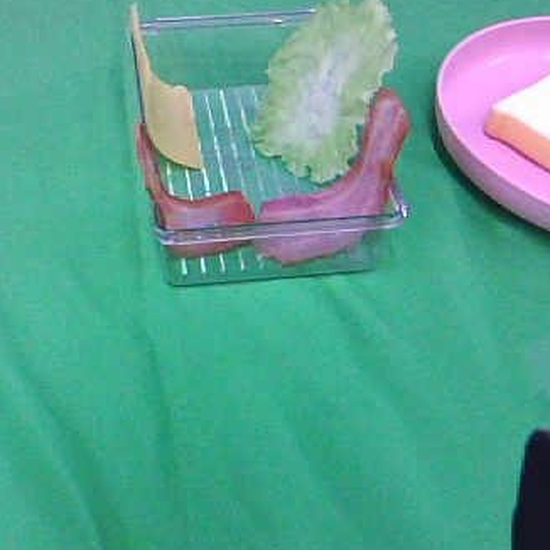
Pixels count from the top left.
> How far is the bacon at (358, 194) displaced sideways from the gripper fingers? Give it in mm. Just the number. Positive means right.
+104
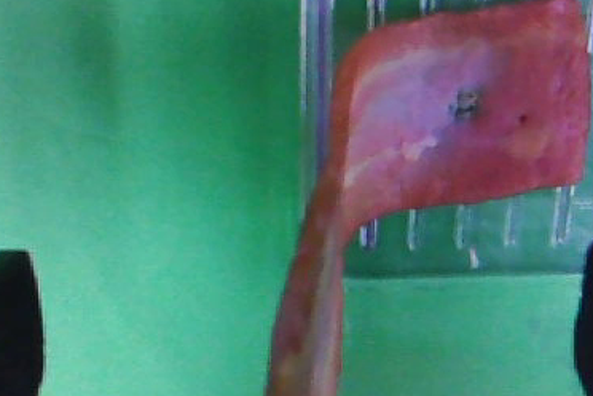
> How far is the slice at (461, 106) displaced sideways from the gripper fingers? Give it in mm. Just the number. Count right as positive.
+33
